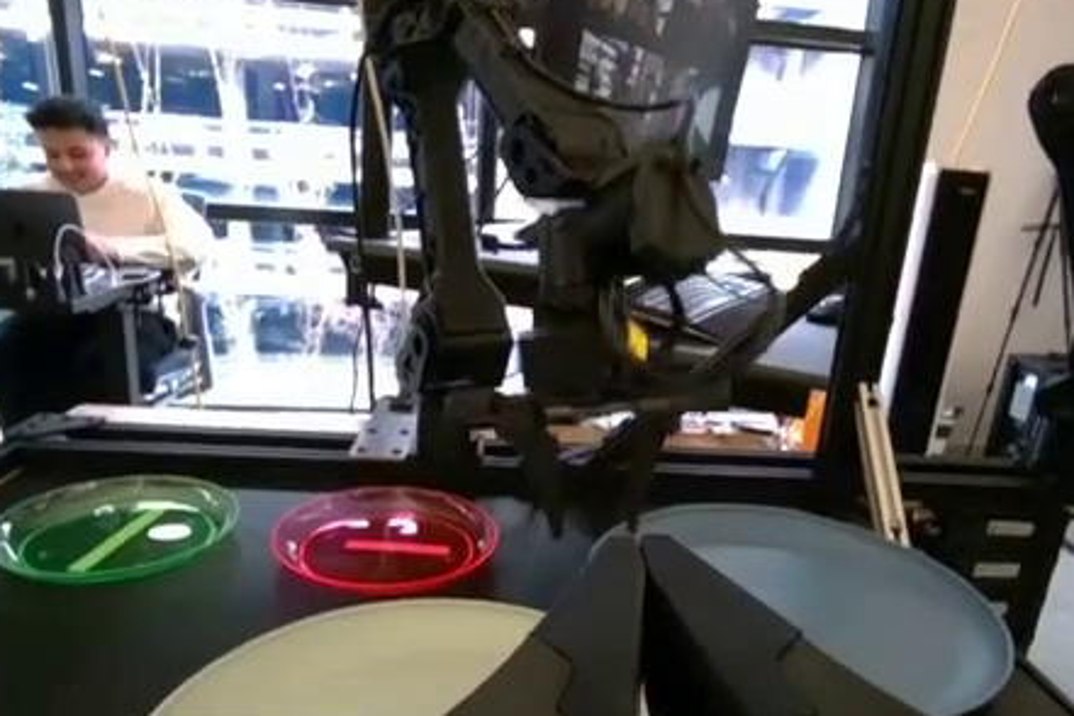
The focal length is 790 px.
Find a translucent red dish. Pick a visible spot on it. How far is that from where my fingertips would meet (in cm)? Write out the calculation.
Where the fingertips would meet: at (633, 567), depth ≈ 11.0 cm
Translucent red dish: at (371, 541), depth ≈ 56.9 cm
Forward = object depth - fingertip depth = 56.9 - 11.0 = 45.9 cm
Right of the fingertips ≈ -14.6 cm
Down from the fingertips ≈ 6.2 cm
Straight-line distance = √(forward² + right² + down²) = √(45.9² + (-14.6)² + 6.2²) = 48.6 cm
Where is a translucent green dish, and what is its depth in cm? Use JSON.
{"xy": [105, 529], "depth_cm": 55.5}
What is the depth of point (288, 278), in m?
3.04
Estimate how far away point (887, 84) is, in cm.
63.3
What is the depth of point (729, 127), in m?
1.39
